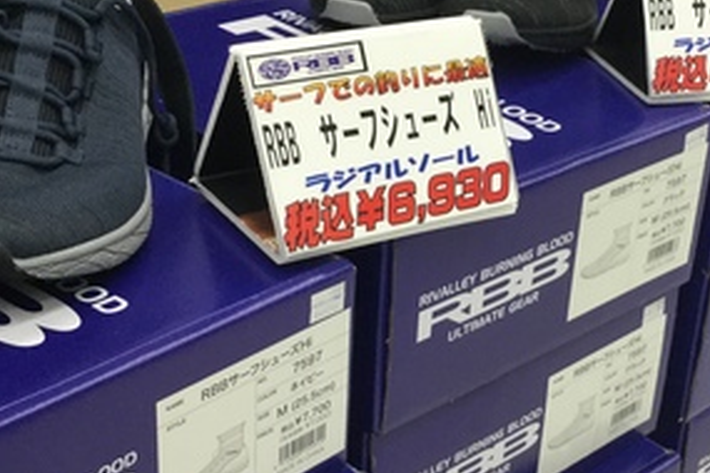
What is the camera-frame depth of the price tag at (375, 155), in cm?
71.3
